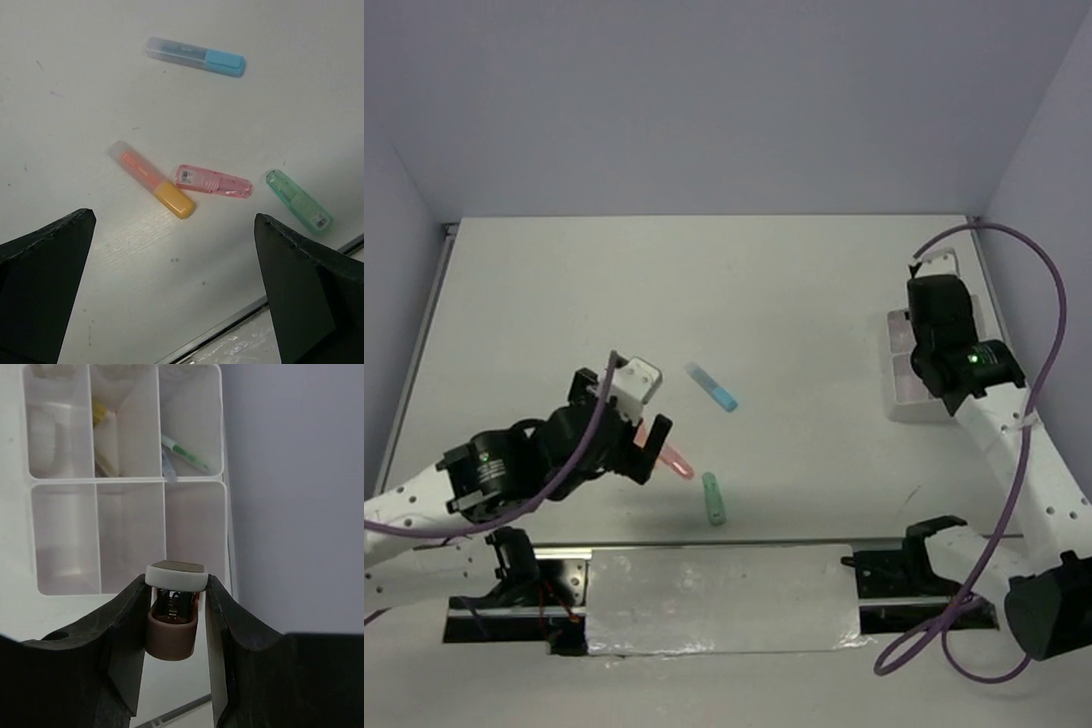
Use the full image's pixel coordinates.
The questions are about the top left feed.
[INFO] the blue marker near 199,57 span across: 24 mm.
[INFO] longest side of the blue marker near 199,57: 120 mm.
